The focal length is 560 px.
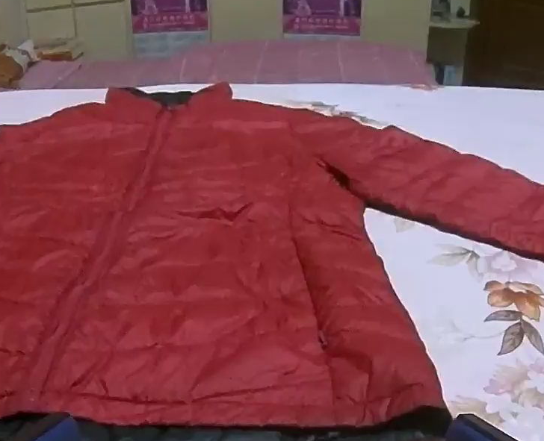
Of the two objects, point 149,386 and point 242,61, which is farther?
point 242,61

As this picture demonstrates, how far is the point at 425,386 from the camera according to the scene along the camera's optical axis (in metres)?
0.287

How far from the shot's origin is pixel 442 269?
0.431 meters

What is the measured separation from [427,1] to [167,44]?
1.264 m

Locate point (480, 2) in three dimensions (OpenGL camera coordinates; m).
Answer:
(1.134, 1.226, -2.813)

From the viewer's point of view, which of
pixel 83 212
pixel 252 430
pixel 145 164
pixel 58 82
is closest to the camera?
pixel 252 430

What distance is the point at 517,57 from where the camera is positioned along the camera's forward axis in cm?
295.8

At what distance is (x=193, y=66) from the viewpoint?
194.4cm

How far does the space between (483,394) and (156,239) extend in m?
0.270

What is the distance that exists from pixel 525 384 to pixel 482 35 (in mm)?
3008

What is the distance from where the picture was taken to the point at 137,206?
0.491 meters

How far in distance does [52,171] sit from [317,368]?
392mm

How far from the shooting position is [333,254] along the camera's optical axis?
0.427 metres

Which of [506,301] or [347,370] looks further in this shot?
[506,301]

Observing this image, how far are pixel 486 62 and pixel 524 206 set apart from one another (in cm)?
279.5

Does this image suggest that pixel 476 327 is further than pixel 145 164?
No

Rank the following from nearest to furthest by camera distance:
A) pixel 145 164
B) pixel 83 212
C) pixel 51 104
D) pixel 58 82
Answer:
pixel 83 212, pixel 145 164, pixel 51 104, pixel 58 82

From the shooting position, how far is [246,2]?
2548 millimetres

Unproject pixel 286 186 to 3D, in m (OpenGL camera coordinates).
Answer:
(0.014, 0.032, -0.543)

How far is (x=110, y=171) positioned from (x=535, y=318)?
16.83 inches

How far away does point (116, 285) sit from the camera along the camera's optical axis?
374mm

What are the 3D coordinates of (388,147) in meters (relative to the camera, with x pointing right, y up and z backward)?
(0.130, 0.083, -0.622)

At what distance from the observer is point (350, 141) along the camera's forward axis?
0.633 metres
